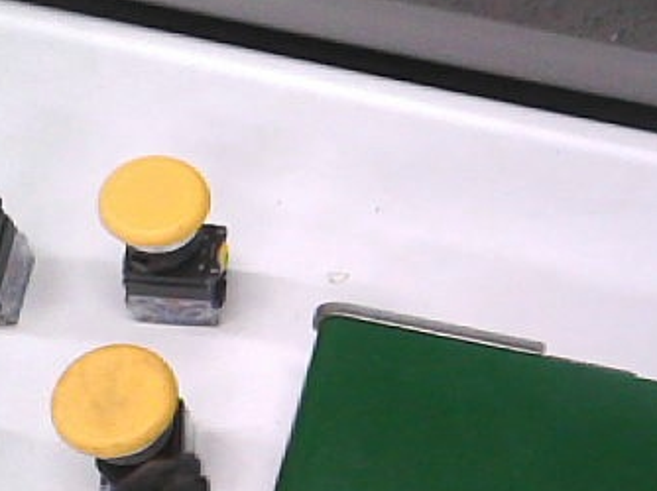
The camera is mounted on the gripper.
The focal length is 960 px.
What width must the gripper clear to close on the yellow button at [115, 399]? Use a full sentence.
A gripper closing on the yellow button at [115, 399] needs an opening of about 1.5in.
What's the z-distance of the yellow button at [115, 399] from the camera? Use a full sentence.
Measured from the camera, the yellow button at [115, 399] is 12.0in away.
